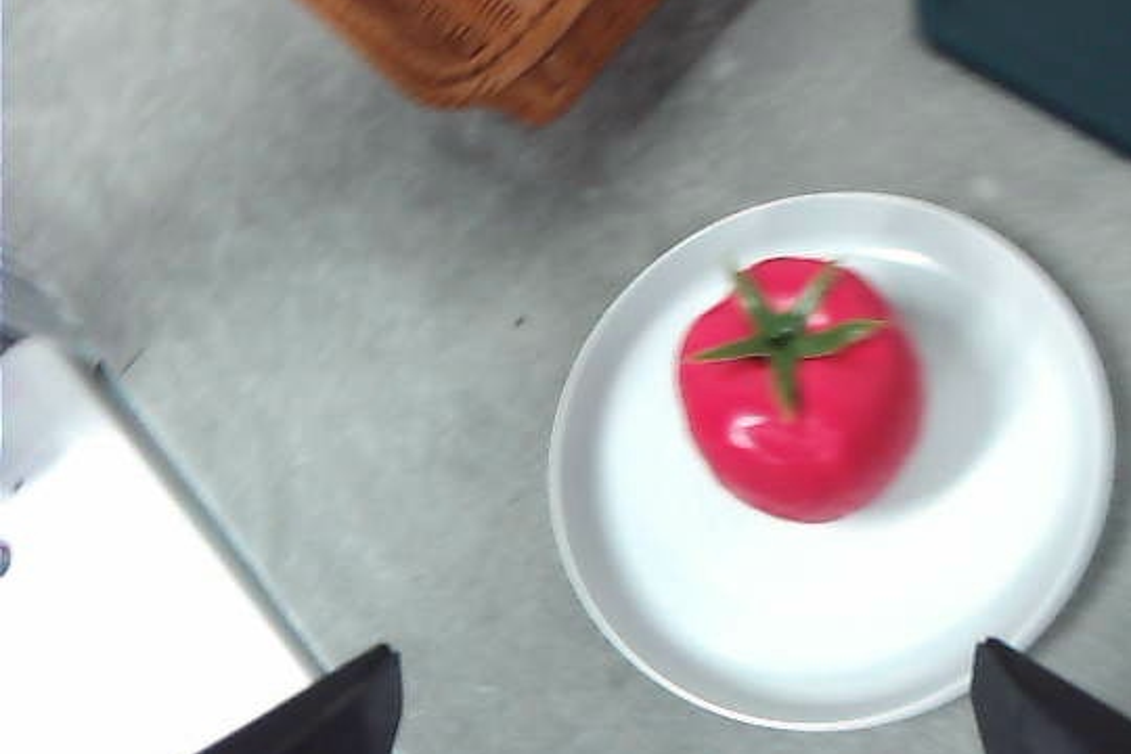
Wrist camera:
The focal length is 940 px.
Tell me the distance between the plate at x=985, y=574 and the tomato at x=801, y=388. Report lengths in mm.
86
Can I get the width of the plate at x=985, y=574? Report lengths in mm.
188
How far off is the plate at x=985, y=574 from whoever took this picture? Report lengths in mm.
297
